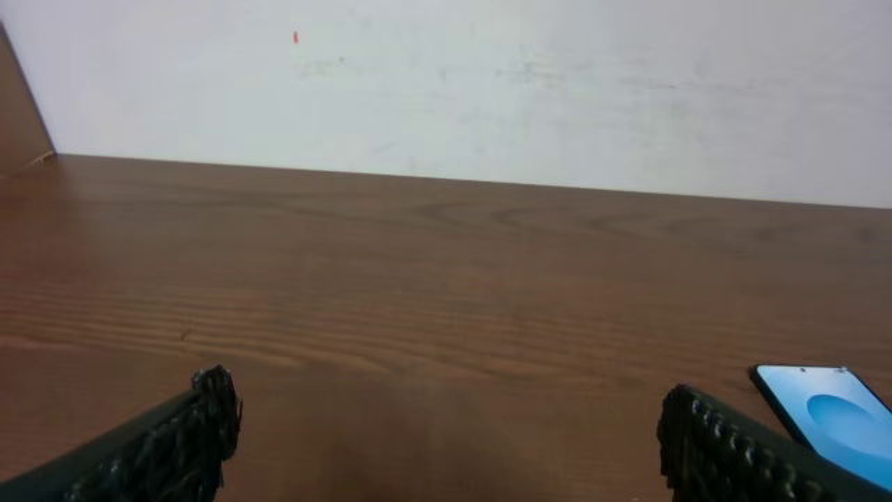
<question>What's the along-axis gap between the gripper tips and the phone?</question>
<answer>15 cm</answer>
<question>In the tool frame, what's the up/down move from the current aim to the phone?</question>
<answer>down by 16 cm</answer>
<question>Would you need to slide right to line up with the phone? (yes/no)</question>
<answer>yes</answer>
